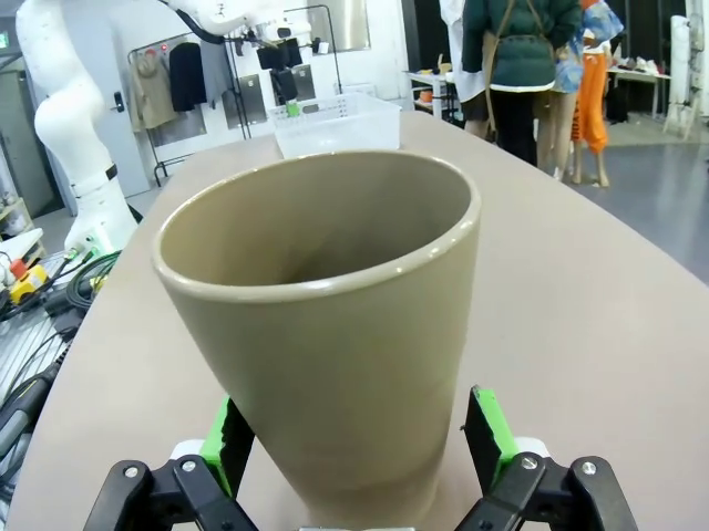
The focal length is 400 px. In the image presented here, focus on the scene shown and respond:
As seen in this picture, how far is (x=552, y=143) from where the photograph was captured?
1.919m

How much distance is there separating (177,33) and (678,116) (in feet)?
17.240

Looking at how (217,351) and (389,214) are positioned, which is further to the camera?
(389,214)

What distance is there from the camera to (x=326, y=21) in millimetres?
3167

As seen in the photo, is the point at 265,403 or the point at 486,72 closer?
the point at 265,403

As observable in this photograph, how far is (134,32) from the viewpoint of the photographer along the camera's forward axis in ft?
9.227

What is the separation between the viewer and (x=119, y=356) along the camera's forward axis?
29.7 centimetres

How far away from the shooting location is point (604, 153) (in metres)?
2.907

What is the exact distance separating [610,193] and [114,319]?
2806 millimetres

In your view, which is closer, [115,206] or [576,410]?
[576,410]

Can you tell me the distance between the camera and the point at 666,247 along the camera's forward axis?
67.64 inches

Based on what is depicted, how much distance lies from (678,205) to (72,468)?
307.6 centimetres

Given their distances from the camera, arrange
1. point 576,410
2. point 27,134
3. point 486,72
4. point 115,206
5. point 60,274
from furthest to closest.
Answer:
point 27,134
point 486,72
point 115,206
point 60,274
point 576,410

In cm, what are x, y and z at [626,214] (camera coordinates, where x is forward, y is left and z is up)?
(204.6, -162.5, 38.4)

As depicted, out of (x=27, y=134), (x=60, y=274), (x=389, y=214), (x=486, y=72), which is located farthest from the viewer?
(x=27, y=134)

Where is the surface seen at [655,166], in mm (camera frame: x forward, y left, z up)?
(2641, -2494, 933)

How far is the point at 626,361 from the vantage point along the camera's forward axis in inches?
8.93

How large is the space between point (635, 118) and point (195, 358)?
212.79 inches

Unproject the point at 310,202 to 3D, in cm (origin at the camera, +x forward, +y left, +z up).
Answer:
(12.9, 1.6, 2.4)

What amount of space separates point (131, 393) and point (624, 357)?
1.167 feet

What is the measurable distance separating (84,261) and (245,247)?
78.9 centimetres

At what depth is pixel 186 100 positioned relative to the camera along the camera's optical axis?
3182mm

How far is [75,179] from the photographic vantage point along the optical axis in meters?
0.658
